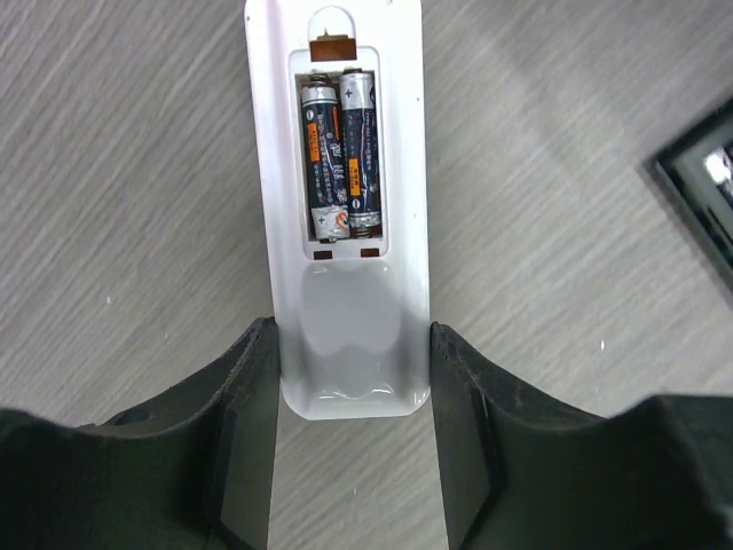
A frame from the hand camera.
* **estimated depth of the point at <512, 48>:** 14.6 cm
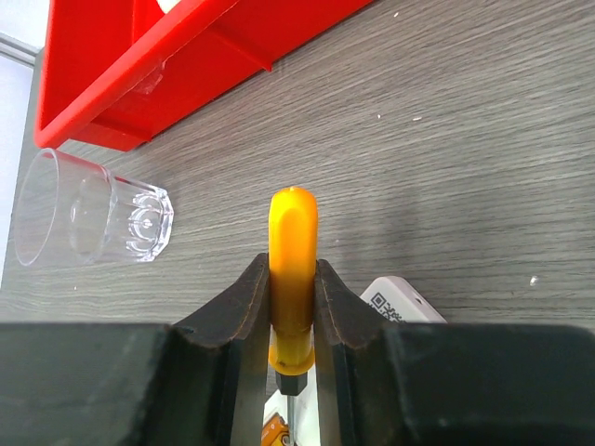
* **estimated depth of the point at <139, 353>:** 3.2 cm
